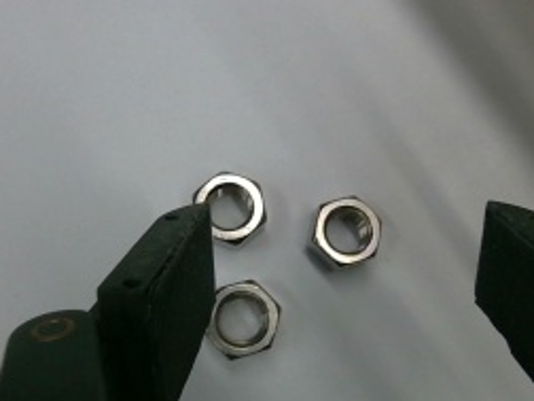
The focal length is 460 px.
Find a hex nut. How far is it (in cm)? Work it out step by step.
Position in the image: (348, 211)
Opposite edges: (345, 198), (345, 268)
Span in pixels = 268 - 198 = 70 px
Actual span ~ 2.2 cm
Depth = focal length * actual span / span in pixels = 460 * 2.2 / 70 = 14.5 cm
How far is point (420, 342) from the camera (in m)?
0.148
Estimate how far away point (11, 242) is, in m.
0.138
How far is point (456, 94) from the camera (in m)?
0.172
